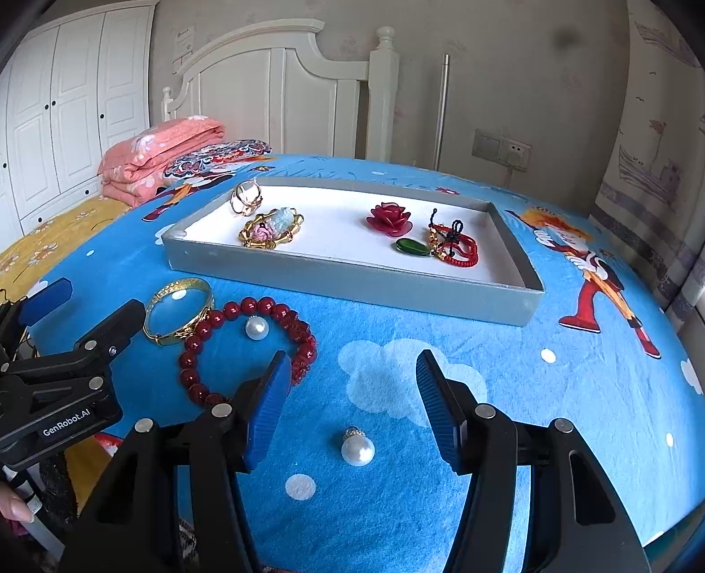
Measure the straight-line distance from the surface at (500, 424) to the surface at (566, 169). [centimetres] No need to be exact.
88 cm.

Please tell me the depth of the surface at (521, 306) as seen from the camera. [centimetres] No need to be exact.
16 cm.

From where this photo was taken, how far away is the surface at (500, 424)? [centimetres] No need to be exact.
7 cm.

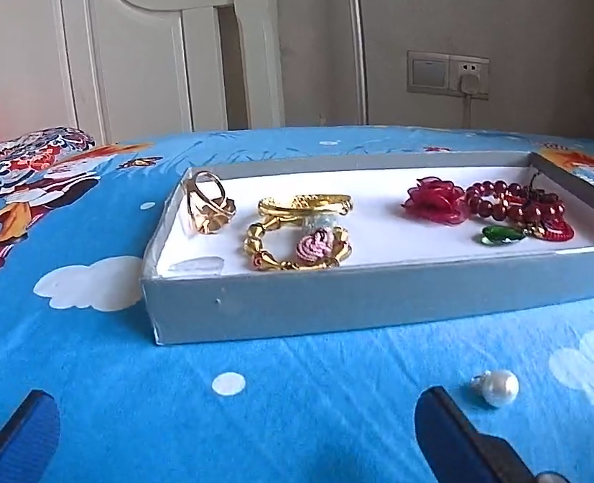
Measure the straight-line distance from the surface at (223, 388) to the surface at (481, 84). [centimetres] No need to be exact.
88 cm.

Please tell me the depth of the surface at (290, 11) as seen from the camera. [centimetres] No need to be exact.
85 cm.

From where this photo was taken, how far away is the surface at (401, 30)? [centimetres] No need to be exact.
83 cm.

